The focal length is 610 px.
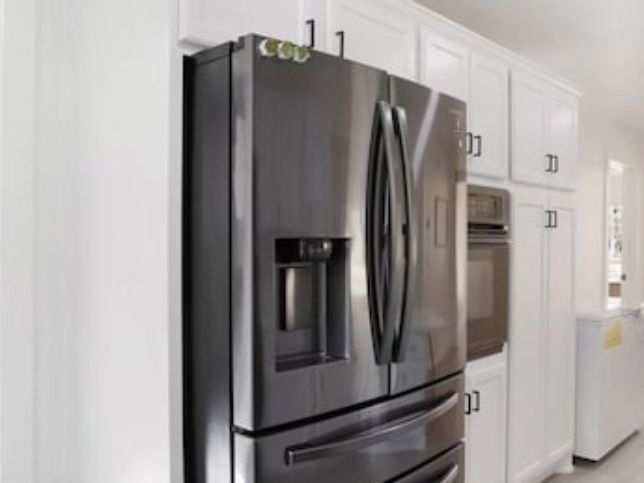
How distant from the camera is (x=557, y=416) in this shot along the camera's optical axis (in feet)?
11.0

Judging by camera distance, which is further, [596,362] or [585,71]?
[585,71]

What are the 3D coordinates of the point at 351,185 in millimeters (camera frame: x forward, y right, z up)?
(1699, 86, 155)

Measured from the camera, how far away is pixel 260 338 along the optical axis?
4.99 ft

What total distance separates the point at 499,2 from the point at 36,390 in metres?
2.72

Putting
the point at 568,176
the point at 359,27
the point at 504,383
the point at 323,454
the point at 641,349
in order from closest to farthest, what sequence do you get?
1. the point at 323,454
2. the point at 359,27
3. the point at 504,383
4. the point at 568,176
5. the point at 641,349

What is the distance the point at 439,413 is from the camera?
1.99 meters

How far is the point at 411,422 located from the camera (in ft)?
6.15

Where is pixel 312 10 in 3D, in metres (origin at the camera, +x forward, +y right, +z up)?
(1.95, -0.03, 0.73)

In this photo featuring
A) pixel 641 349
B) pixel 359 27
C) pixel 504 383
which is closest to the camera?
pixel 359 27

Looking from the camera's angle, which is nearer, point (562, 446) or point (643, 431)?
point (562, 446)

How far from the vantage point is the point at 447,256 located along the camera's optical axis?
202 centimetres

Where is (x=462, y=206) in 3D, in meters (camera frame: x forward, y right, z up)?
(2.13, 0.50, 0.12)

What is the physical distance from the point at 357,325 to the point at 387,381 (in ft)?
0.72

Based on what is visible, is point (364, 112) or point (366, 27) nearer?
point (364, 112)

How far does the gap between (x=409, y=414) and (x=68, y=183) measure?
1.31 meters

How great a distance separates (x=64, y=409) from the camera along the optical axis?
6.59 ft

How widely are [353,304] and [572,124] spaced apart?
2.40 m

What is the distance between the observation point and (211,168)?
5.27 ft

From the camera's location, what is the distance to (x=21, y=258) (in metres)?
1.99

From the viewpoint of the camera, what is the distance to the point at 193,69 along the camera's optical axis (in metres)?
1.65

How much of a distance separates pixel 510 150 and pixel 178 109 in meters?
1.84

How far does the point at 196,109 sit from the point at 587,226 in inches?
172
